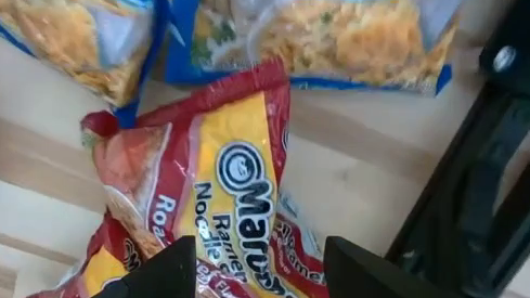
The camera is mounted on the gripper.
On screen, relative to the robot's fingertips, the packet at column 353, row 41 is higher.
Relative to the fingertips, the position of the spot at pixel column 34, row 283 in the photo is lower.
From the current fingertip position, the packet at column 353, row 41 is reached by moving 4 centimetres to the right, 6 centimetres up and 7 centimetres forward.
